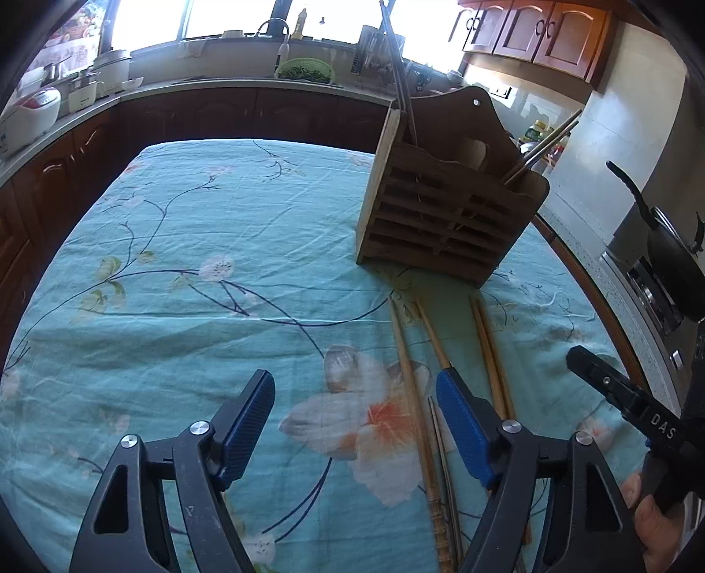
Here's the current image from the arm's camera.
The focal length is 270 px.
[request] What's the additional depth of the spot at pixel (344, 84) compared with the spot at pixel (314, 362)?
[A] 79.3 inches
[B] 38.9 inches
[reply] [B] 38.9 inches
[request] From the camera, how far is the spot at pixel (269, 435)?
[A] 3.5 inches
[B] 5.8 inches
[reply] [B] 5.8 inches
[request] The spot at pixel (154, 134) from the spot at pixel (390, 324), distance?
[A] 132.7 inches
[B] 55.6 inches
[C] 85.9 inches
[D] 205.0 inches
[reply] [B] 55.6 inches
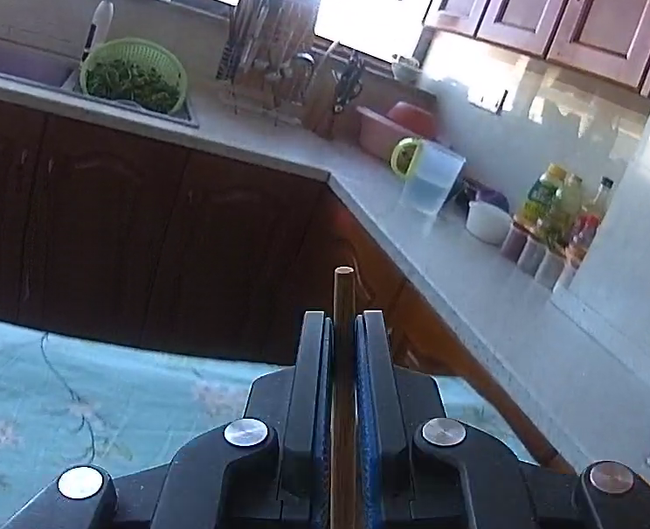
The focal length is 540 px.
[request] What's the additional depth of the spot at pixel (549, 182) compared with the spot at pixel (632, 190)?
[A] 11.8 inches
[B] 17.2 inches
[C] 25.1 inches
[D] 36.8 inches
[reply] [B] 17.2 inches
[request] From the camera, how far is the spot at pixel (568, 31)?
[A] 104.6 inches
[B] 43.9 inches
[C] 67.8 inches
[reply] [B] 43.9 inches
[request] The spot at pixel (632, 190) from the spot at pixel (568, 31), distance?
[A] 52.1 inches
[B] 92.1 inches
[C] 16.7 inches
[D] 29.5 inches
[reply] [C] 16.7 inches
